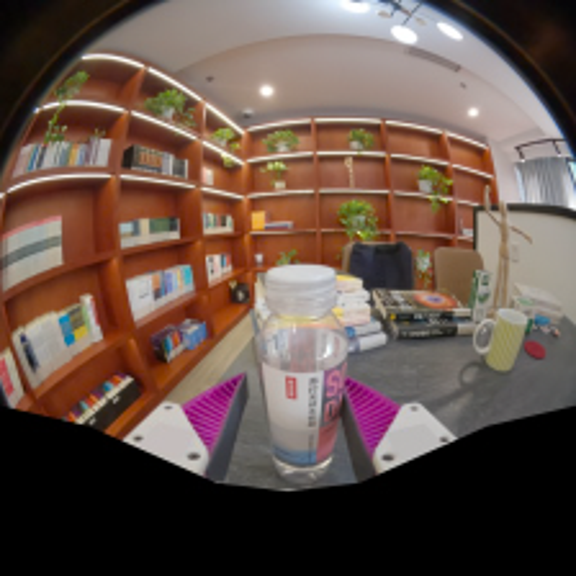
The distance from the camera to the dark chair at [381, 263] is 1036 millimetres.
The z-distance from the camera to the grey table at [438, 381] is 264 millimetres.
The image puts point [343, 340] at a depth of 116 millimetres.
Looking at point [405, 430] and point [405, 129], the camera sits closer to point [405, 430].
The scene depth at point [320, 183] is 2373 millimetres.
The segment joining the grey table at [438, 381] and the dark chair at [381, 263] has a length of 846 millimetres.
